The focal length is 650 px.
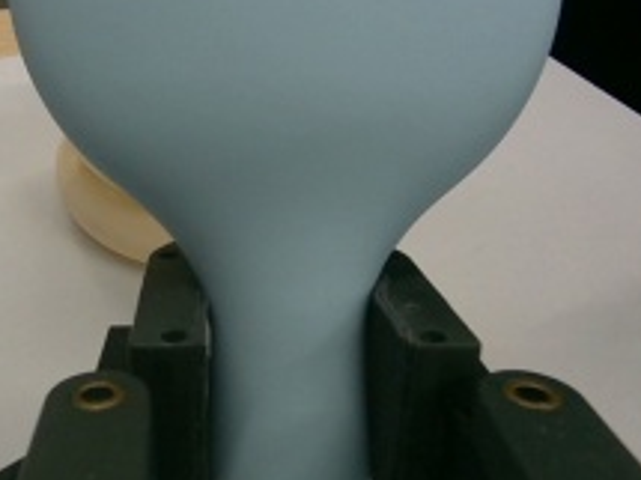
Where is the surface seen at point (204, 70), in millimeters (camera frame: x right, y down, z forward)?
(-14, -20, 74)

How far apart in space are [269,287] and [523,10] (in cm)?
4.5

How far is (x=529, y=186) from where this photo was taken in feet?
1.373

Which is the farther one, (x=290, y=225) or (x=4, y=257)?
(x=4, y=257)

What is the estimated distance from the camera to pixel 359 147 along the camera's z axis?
3.16 inches

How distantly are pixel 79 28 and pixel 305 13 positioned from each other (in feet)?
0.086

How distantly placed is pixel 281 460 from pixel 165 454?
0.054ft

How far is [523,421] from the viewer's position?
0.068 meters

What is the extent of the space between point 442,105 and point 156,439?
5.3 centimetres

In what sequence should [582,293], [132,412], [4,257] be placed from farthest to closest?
[582,293], [4,257], [132,412]

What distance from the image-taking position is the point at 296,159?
3.10 inches

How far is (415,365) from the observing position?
0.076m

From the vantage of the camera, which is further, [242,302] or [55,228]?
[55,228]

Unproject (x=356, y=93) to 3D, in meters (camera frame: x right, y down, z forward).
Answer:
(0.004, -0.017, 0.077)

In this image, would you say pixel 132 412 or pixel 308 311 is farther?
pixel 308 311

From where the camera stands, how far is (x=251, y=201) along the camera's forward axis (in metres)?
0.081

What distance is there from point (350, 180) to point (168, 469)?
0.138 feet

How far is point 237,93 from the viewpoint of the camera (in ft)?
0.245

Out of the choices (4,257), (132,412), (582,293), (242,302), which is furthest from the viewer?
(582,293)

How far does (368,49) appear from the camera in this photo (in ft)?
0.249

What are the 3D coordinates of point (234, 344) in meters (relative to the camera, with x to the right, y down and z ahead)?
(-0.012, 0.014, 0.085)

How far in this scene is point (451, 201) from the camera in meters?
0.381
